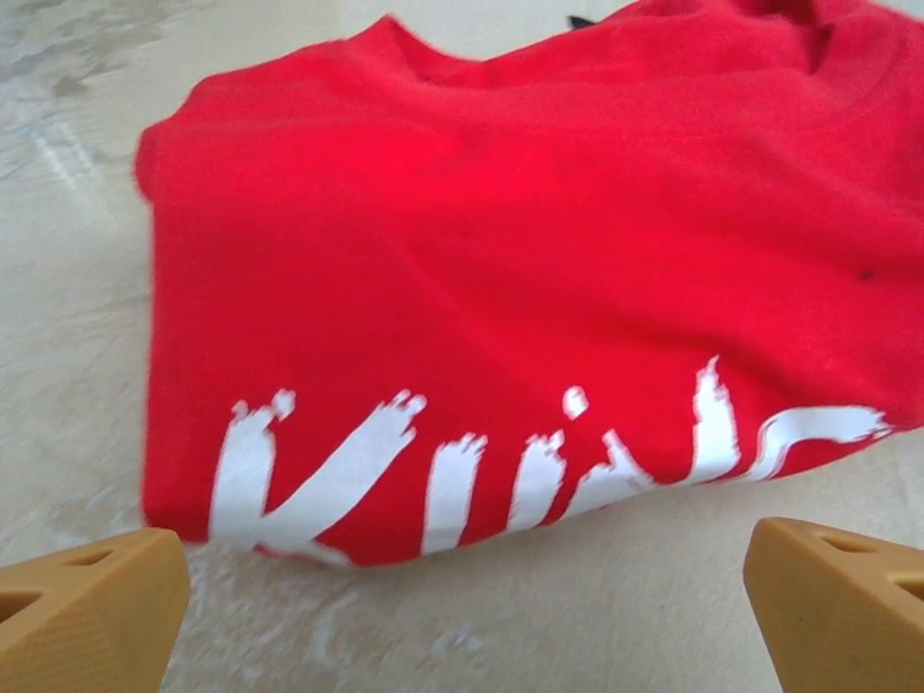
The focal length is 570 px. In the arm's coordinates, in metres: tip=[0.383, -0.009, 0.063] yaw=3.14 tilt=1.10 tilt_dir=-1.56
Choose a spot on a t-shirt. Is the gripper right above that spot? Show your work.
T-shirt: pixel (506, 275)
Spot straight below the gripper: (463, 609)
Offset right in the picture ≈ 0.010 m
Offset up in the picture ≈ 0.058 m
Picture right, in the arm's axes = (cos(yaw), sin(yaw)) = (cos(3.14), sin(3.14)) = (-1.000, 0.002)
Picture up, in the arm's axes = (-sin(yaw), cos(yaw)) = (-0.002, -1.000)
Move = offset right * picture right + offset up * picture up = 0.010 * (-1.000, 0.002) + 0.058 * (-0.002, -1.000) = (-0.010, -0.058) m
New position = tip + move = (0.383, -0.009) + (-0.010, -0.058) = (0.373, -0.067) m
Distance to move = sqrt((-0.010)^2 + (-0.058)^2) = 0.059 m
Lined up (within 0.02 m)? 0.059 >= 0.02, so no
